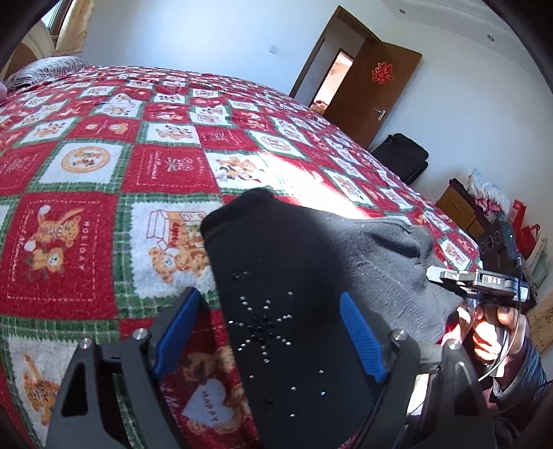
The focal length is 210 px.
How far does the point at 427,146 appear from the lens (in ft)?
5.444

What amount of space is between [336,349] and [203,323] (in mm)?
71

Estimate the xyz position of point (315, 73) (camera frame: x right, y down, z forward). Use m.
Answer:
(0.938, -3.325, 3.326)

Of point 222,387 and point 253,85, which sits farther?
point 253,85

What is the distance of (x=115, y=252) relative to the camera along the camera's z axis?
0.331 feet

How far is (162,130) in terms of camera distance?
23.4 centimetres

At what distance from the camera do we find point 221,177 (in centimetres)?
20.0

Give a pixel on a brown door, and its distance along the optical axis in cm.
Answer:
(373,90), 197.5 cm

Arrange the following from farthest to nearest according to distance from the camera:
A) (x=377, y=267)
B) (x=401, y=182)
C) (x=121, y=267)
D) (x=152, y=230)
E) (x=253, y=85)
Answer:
(x=253, y=85), (x=401, y=182), (x=377, y=267), (x=152, y=230), (x=121, y=267)

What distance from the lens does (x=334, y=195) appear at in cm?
26.8

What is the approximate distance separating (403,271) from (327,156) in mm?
319

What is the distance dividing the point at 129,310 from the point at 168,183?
4.49 inches

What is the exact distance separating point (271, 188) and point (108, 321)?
18.6cm

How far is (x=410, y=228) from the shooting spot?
220 millimetres

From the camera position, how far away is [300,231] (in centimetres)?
12.8

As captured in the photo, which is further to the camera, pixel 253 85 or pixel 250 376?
pixel 253 85

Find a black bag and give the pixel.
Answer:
[401, 155]

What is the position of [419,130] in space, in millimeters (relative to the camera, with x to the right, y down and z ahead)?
(1666, -1177, 1702)

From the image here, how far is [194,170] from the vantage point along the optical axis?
19.2 centimetres
